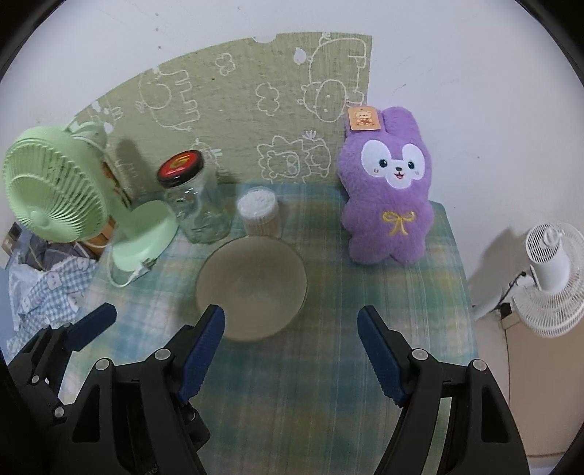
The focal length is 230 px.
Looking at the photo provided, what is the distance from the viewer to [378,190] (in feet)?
0.839

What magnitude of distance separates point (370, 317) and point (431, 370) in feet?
0.136

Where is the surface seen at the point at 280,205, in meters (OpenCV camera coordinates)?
(-0.019, -0.078, 0.392)

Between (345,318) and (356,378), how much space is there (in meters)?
0.080

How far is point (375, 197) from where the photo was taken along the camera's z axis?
0.261 m

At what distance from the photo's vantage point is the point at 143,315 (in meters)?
0.292

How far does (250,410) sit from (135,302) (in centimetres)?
25.4

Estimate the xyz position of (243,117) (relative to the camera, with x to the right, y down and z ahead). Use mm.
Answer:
(-75, -210, 309)

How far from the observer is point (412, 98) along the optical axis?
237mm

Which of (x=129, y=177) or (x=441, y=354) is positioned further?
(x=129, y=177)

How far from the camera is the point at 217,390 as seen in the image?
22.9 centimetres

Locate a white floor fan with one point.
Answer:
(551, 278)

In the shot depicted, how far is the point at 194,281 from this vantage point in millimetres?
323

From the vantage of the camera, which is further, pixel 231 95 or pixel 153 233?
pixel 153 233

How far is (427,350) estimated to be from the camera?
9.08 inches

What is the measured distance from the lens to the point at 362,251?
0.972ft

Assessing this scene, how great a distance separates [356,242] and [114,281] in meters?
0.435

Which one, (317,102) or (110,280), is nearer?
(317,102)
